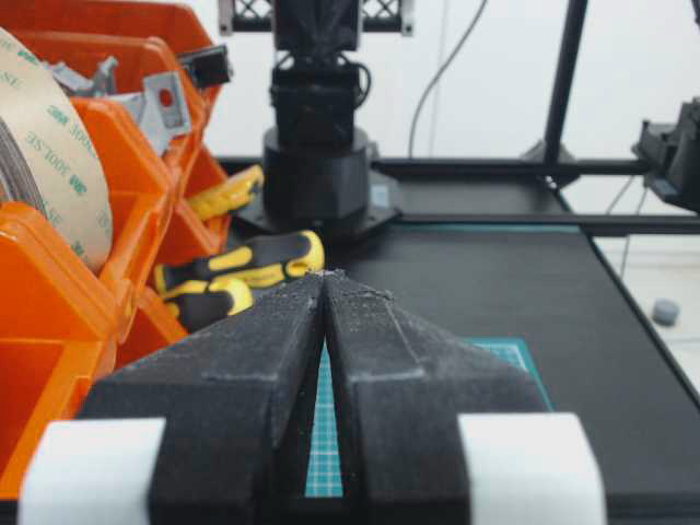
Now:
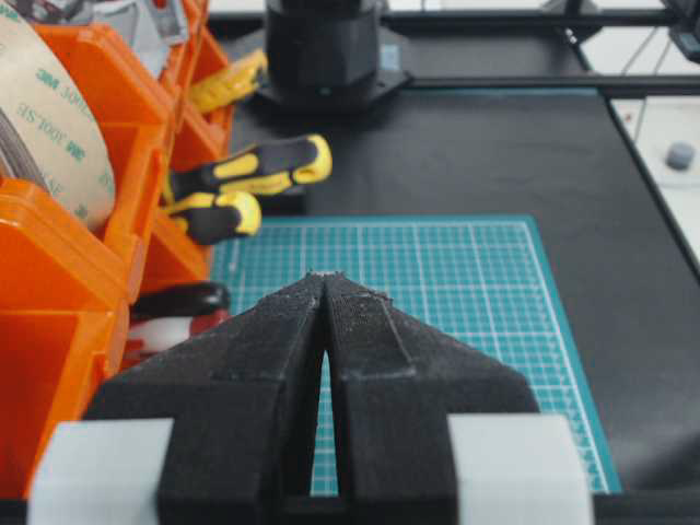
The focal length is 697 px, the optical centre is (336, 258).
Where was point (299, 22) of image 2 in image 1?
[294, 158]
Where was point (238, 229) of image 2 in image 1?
[230, 314]
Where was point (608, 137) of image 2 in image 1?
[593, 269]
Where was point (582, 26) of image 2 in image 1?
[561, 174]
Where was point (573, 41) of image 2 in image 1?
[554, 186]
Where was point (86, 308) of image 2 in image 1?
[74, 338]
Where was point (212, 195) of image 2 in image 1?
[205, 282]
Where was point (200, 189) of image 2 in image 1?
[193, 278]
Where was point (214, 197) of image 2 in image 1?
[207, 284]
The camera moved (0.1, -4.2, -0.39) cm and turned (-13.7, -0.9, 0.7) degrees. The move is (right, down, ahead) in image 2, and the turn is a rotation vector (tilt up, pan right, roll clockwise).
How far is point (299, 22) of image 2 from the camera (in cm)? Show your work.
Match in image 1: (294, 158)
Lens distortion: small
Without the rotation = (294, 158) rotated by (13.7, 0.9, -0.7) degrees = (300, -21)
Parallax in y = -21 - 22 = -43 px
Pixels from centre = -21 - 258 = -279 px
Depth = (focal length · move down - pixels from centre · move ahead) / parallax = (697 · (-4.2) - (-279) · (-0.39)) / (-43) = (-2927.4 - 108.81) / (-43) = -3036.21 / (-43) = 70.6 cm
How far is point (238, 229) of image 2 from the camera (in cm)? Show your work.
Match in image 1: (230, 314)
Lens distortion: small
Without the rotation = (230, 314) rotated by (13.7, 0.9, -0.7) degrees = (240, 148)
Parallax in y = 148 - 229 = -81 px
Pixels from centre = 148 - 258 = -110 px
Depth = (focal length · move down - pixels from centre · move ahead) / parallax = (697 · (-4.2) - (-110) · (-0.39)) / (-81) = (-2927.4 - 42.9) / (-81) = -2970.3 / (-81) = 36.7 cm
